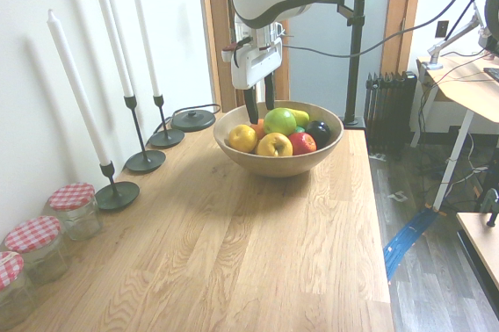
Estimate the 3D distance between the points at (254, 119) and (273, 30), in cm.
19.9
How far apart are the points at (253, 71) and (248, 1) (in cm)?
17.5
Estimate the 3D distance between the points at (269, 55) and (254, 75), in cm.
8.5
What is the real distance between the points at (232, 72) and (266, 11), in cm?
16.7
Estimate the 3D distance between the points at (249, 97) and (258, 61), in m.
0.080
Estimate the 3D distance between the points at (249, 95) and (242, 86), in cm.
5.3
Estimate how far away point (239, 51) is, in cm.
69.8
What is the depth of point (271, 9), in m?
0.572
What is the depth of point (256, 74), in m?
0.745
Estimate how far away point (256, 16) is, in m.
0.589
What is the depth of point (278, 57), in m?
0.838
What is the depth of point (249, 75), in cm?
71.7
